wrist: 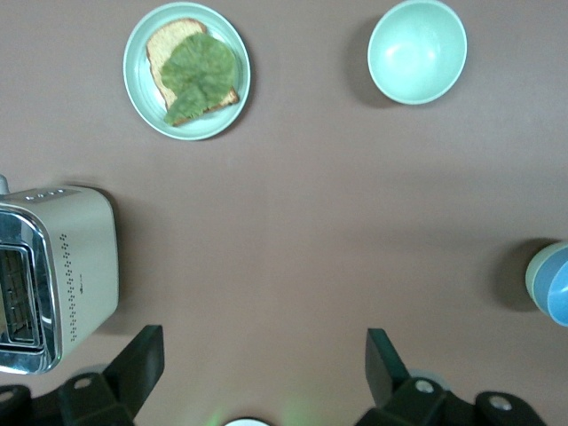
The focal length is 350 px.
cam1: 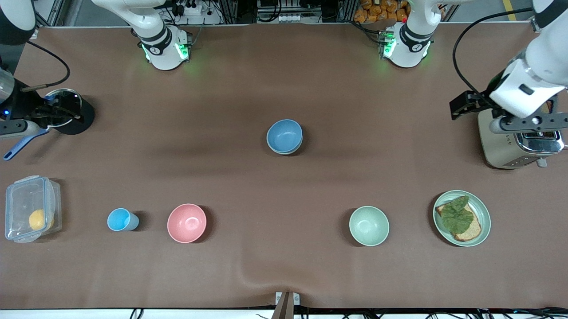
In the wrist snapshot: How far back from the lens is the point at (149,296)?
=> 64.7 centimeters.
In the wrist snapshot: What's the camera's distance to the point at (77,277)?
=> 50.3 centimeters.
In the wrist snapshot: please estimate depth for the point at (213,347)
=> 66.3 centimeters.
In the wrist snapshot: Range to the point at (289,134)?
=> 56.4 centimeters.
